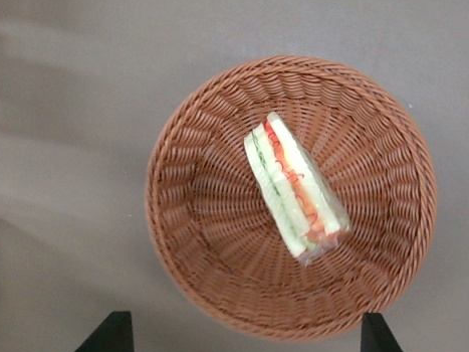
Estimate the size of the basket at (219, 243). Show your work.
Physical size ≈ 29.1 cm
Edges: (146, 198), (435, 198)
Apparent size = 435 - 146 = 289 px
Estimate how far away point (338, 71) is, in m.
0.36
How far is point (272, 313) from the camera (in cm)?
43.5
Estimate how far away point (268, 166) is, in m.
0.36
